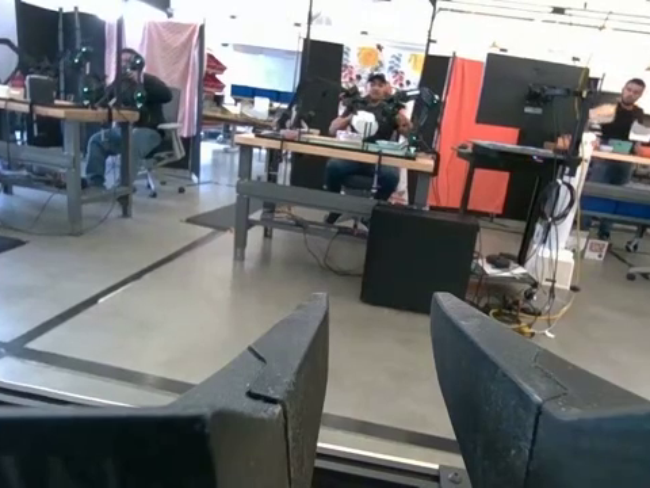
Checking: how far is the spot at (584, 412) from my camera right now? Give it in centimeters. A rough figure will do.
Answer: I'd say 5 centimeters.
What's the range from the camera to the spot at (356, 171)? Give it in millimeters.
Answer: It's 2995 millimeters away.
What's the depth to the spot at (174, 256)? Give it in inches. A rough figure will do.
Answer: The spot at (174, 256) sits about 115 inches away.
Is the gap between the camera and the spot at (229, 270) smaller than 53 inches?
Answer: Nope
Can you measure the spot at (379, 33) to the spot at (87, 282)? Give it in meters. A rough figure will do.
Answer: My estimate is 3.59 meters.
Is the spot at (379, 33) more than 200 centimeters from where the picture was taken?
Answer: Yep
